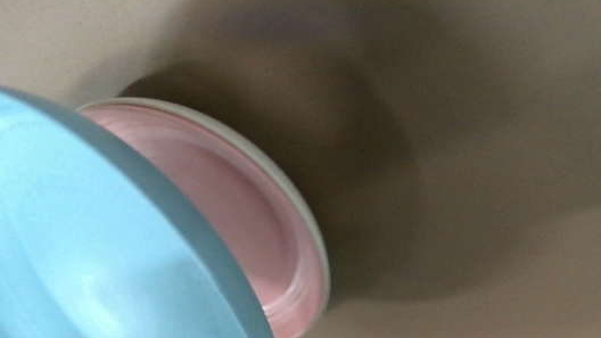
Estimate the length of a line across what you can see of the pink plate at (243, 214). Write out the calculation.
True span ≈ 15.1 cm
Edge pixels: (145, 99), (324, 310)
Span in pixels = √((324 - 145)² + (310 - 99)²) = 277 px
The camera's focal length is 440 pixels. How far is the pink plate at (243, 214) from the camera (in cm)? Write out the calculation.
Distance = focal length × true span / span in pixels = 440 × 15.1 / 277 = 24.0 cm
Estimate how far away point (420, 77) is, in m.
0.19
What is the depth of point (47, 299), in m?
0.20
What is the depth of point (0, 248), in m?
0.19
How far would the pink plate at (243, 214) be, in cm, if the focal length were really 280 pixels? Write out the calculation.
Distance = focal length × true span / span in pixels = 280 × 15.1 / 277 = 15.3 cm
